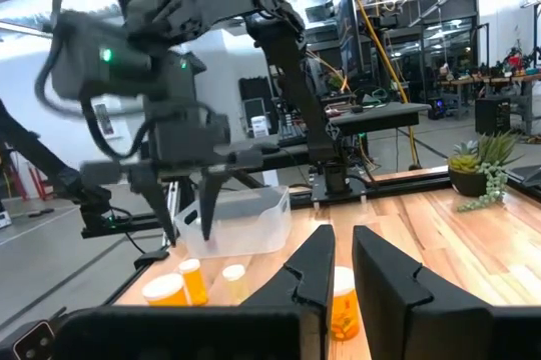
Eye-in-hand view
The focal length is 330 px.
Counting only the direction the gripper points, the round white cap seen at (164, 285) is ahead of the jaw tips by 0.23 meters.
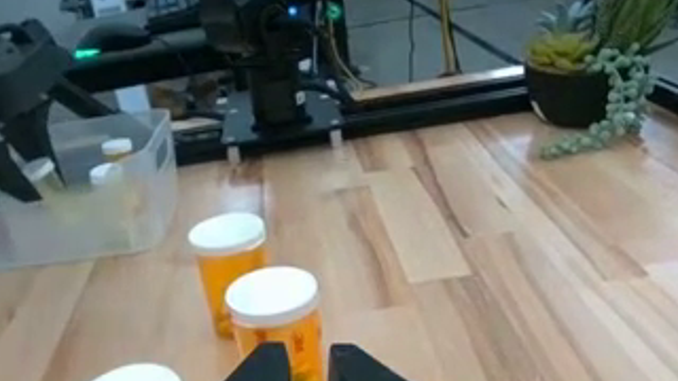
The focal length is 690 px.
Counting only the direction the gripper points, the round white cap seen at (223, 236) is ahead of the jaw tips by 0.29 meters.
